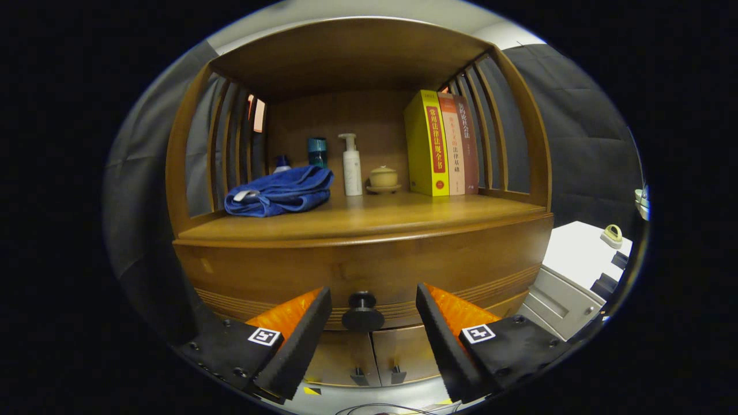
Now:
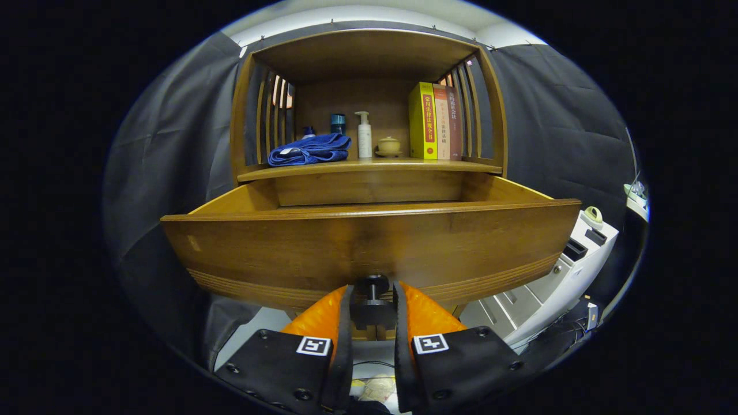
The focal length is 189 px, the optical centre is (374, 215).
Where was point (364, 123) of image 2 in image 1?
[351, 149]
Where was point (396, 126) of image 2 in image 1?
[391, 151]
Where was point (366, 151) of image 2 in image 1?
[354, 187]
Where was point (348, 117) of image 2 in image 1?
[330, 142]
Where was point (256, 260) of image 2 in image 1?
moved
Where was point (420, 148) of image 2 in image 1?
[425, 181]
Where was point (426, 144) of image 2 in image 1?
[435, 175]
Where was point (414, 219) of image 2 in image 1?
moved
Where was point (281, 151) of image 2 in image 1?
[235, 195]
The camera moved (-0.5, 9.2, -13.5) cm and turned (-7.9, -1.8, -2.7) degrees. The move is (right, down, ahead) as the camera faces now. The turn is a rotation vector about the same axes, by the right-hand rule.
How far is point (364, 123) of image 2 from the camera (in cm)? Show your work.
Match in image 1: (351, 149)
Lens distortion: too large to triangulate
Depth by eye ≈ 60.1 cm
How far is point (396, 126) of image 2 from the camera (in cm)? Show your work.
Match in image 1: (391, 151)
Lens distortion: too large to triangulate
Depth by eye ≈ 63.7 cm
